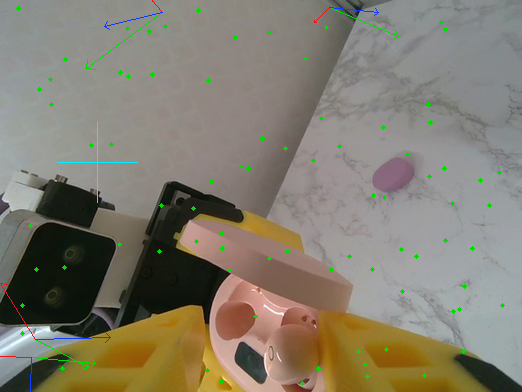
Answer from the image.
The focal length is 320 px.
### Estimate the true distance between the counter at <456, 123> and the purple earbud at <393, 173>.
0.107 metres.

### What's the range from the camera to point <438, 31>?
0.514 metres.

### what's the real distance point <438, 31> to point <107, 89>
0.594 metres.

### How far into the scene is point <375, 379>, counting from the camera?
0.055 metres.

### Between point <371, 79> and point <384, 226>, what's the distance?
0.302 metres.

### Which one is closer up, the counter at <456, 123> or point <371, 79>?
The counter at <456, 123>.

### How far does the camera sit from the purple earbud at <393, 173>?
0.470 metres.

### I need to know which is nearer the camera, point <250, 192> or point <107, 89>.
Point <107, 89>.

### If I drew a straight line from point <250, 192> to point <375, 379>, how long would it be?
0.751 metres.

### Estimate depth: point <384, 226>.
0.485 metres.

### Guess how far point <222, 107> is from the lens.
0.714 metres.

